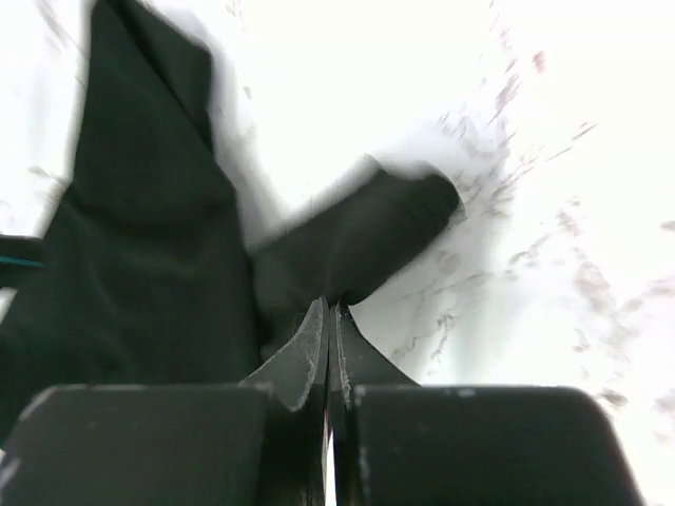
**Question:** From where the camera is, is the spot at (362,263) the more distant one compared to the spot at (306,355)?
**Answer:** yes

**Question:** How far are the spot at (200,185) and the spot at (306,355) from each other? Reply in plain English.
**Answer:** Estimated: 0.188 metres.

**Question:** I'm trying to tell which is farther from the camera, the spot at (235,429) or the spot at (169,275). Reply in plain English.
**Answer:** Looks like the spot at (169,275).

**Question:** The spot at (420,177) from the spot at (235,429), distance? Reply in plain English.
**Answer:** 0.185 metres or so.

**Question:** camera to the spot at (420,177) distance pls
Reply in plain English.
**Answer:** I'd say 0.203 metres.

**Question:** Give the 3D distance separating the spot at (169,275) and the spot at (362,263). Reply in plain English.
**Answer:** The distance is about 0.133 metres.

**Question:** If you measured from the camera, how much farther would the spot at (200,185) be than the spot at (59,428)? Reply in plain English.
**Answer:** It's 0.221 metres farther away.

